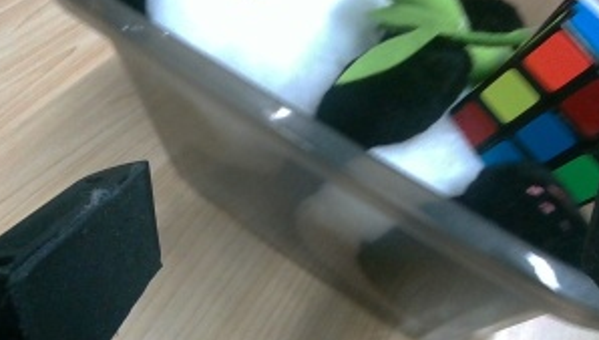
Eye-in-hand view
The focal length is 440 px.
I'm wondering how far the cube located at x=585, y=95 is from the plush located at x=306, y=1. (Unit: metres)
About 0.099 metres.
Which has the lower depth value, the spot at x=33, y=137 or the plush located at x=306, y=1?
The plush located at x=306, y=1.
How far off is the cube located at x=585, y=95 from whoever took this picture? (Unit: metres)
About 0.131 metres.
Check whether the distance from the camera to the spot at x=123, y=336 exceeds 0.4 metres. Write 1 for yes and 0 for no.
0
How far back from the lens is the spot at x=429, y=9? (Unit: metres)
About 0.139 metres.
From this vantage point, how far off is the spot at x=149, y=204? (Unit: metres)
About 0.089 metres.
